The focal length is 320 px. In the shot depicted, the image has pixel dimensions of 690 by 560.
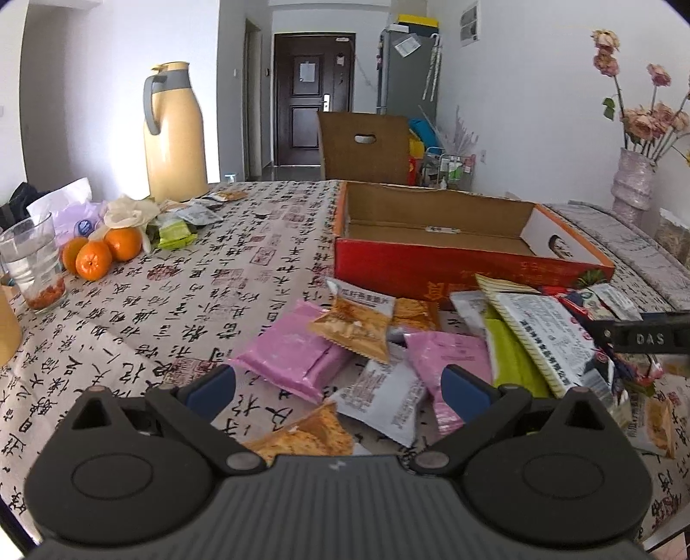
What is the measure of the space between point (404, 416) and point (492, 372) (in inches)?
2.89

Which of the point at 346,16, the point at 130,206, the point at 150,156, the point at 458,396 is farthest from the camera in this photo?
the point at 346,16

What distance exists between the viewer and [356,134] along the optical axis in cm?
118.0

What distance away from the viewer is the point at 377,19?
3.387 metres

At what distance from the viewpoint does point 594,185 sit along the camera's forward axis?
862 mm

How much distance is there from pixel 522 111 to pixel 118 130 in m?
3.255

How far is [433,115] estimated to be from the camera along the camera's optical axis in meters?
2.749

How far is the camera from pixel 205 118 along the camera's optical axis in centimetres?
232.5

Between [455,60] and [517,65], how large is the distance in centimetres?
109.9

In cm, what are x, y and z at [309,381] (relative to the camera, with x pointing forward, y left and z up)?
(20.7, 2.0, -6.2)

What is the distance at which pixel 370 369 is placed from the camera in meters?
0.218

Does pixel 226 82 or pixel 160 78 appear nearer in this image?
pixel 160 78

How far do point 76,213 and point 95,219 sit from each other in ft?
0.138

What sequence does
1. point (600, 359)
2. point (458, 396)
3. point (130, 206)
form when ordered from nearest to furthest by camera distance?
point (458, 396) < point (600, 359) < point (130, 206)

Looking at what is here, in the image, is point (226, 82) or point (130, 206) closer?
point (130, 206)

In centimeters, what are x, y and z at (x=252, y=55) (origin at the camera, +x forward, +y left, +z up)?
(313.4, 107.9, 289.6)

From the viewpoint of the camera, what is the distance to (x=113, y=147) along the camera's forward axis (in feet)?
7.704

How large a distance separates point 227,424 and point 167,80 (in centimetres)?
65.0

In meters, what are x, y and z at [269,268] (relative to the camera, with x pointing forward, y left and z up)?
(0.374, 0.082, 0.024)

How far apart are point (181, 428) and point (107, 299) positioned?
33.0 cm

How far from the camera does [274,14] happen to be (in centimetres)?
331.4

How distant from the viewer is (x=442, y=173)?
200.8cm

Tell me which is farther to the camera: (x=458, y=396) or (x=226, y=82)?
(x=226, y=82)
